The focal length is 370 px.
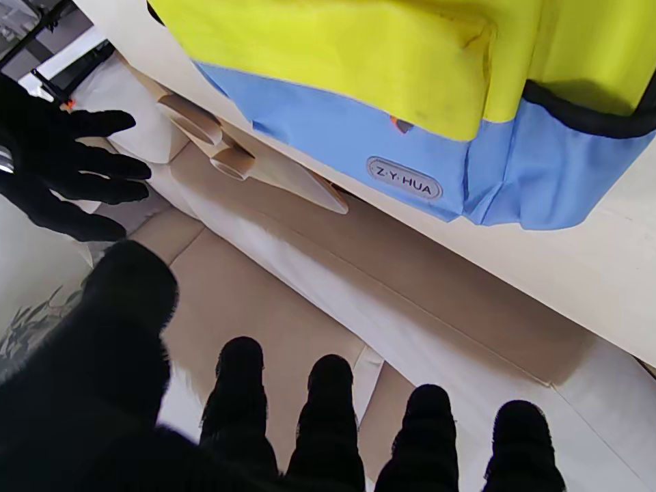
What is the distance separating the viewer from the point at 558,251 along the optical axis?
32.8cm

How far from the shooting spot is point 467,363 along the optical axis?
459 mm

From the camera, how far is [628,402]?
0.414 meters

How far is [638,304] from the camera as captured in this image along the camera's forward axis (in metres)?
0.309

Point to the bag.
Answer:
[437, 88]

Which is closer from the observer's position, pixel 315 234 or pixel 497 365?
pixel 497 365

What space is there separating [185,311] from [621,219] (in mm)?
609

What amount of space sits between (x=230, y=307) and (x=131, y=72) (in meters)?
0.707

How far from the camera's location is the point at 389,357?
494 millimetres

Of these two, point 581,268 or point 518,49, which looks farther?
point 581,268

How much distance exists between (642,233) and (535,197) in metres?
0.091

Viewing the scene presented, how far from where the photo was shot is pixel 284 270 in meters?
0.632

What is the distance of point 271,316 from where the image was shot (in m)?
0.605

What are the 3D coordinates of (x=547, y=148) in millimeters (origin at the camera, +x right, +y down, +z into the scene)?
(112, -50, 187)

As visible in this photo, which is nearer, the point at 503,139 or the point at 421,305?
the point at 503,139

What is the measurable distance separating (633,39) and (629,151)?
4.9 cm

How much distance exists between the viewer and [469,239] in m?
0.440

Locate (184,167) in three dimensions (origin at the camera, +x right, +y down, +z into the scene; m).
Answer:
(-0.306, -0.167, 0.813)
